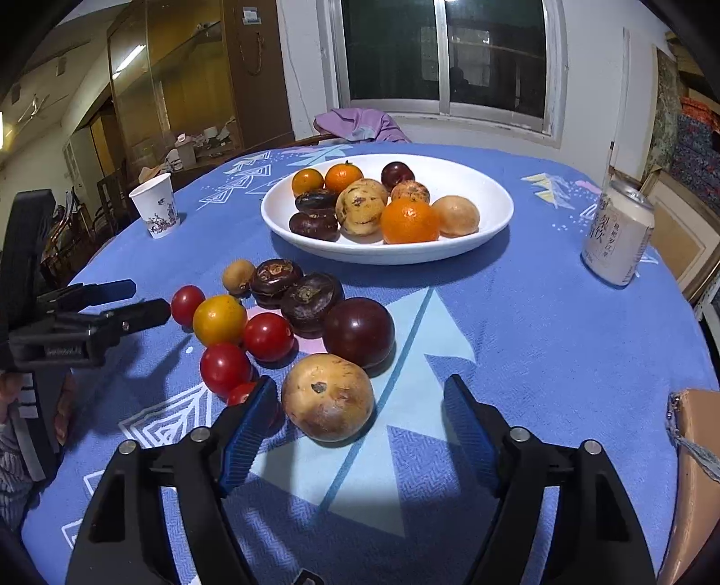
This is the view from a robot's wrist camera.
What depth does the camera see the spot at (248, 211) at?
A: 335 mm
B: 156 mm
A
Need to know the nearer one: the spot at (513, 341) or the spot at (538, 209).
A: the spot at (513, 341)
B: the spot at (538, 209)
A
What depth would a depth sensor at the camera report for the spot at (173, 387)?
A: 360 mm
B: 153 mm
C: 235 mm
B
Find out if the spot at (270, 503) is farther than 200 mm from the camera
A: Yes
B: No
B
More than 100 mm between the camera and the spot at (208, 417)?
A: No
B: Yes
B
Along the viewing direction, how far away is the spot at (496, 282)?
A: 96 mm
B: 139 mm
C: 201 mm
C
